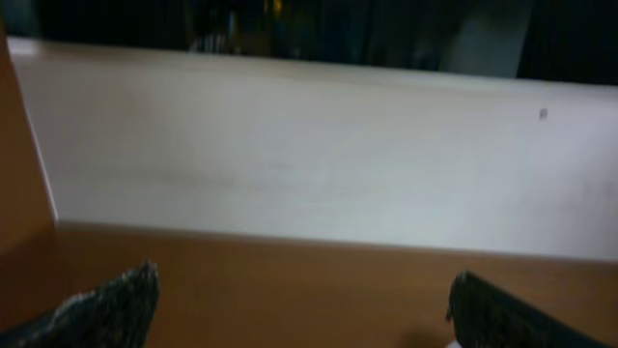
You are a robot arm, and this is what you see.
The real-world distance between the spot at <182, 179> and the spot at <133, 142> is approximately 12.6 centimeters.
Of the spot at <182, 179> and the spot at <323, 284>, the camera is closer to the spot at <323, 284>.
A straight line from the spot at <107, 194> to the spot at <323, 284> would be 52.1 centimeters long.
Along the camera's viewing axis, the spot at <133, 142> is 66.8 centimeters out.
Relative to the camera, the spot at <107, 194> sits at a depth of 70.4 centimeters.
